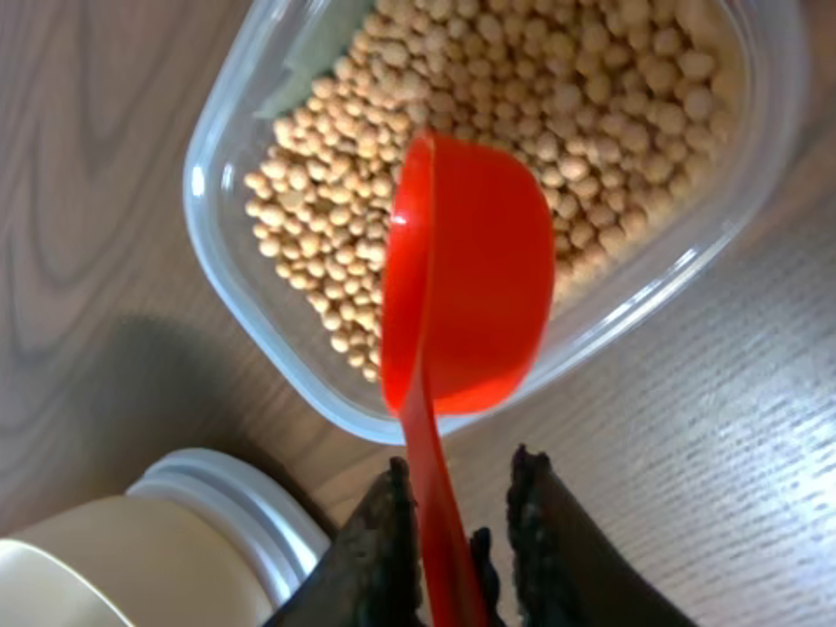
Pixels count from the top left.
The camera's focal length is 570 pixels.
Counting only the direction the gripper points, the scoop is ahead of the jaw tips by 3.6 cm.
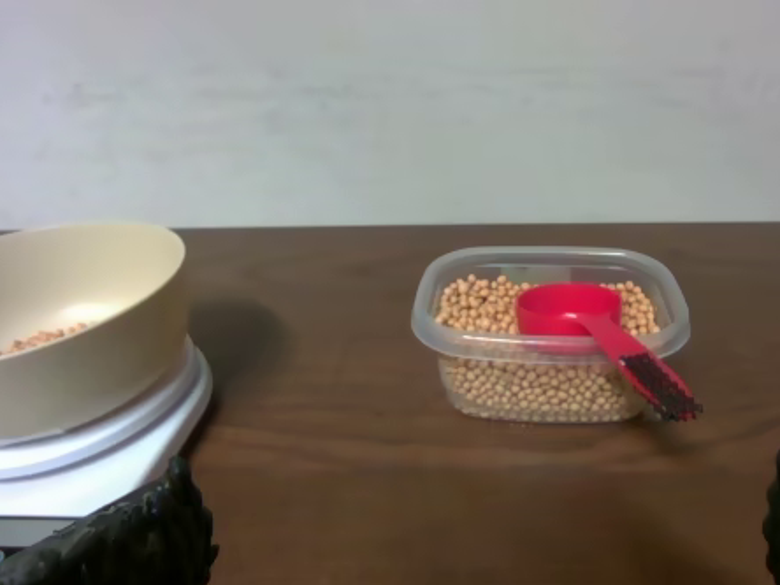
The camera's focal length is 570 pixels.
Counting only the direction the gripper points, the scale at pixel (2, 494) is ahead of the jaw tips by 14.8 cm.
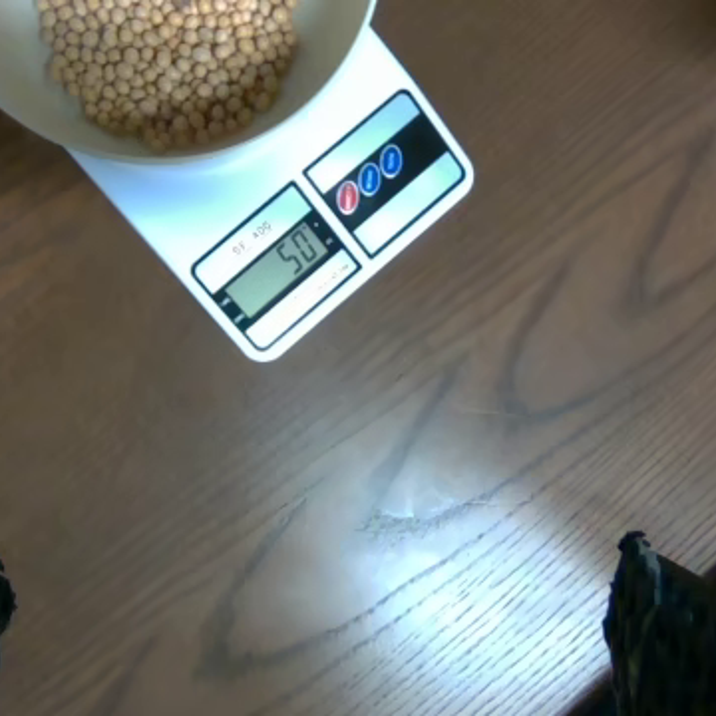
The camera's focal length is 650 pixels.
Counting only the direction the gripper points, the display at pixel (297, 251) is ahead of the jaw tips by 24.1 cm.
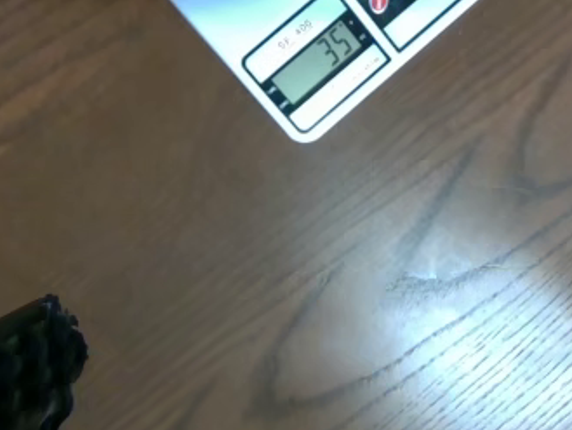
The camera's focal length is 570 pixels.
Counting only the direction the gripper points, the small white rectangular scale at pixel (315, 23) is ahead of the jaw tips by 24.3 cm.
